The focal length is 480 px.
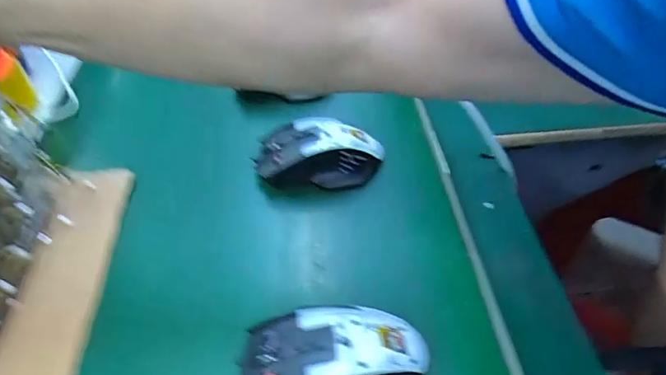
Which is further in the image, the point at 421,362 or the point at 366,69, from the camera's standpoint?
the point at 421,362

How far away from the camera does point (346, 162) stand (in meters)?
0.425

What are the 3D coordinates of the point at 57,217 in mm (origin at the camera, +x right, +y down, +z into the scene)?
(-233, 26, 397)

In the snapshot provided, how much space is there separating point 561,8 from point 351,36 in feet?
0.316

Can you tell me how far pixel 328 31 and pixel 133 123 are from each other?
38.0 cm

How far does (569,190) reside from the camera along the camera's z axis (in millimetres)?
534

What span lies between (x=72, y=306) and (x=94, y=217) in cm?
8.1

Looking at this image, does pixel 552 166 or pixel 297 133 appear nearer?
pixel 297 133

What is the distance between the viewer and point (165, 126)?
54.3 centimetres

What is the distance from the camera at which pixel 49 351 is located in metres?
0.331

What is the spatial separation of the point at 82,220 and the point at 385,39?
1.008 feet

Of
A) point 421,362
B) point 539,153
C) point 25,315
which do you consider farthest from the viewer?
point 539,153

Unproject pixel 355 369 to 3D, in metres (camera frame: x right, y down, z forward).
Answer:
(0.013, 0.105, 0.270)

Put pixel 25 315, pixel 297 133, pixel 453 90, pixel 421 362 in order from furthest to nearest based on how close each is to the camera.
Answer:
1. pixel 297 133
2. pixel 25 315
3. pixel 421 362
4. pixel 453 90

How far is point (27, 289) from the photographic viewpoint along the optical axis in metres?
0.352

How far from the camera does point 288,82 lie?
274 millimetres

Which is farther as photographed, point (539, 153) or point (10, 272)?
point (539, 153)

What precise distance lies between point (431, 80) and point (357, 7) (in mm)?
53

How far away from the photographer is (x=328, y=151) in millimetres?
415

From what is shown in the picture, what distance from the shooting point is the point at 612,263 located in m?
1.205

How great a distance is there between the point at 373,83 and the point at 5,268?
0.295 meters

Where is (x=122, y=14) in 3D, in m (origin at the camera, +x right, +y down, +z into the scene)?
(-0.110, -0.090, 0.253)

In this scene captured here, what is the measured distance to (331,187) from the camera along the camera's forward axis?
0.431 m
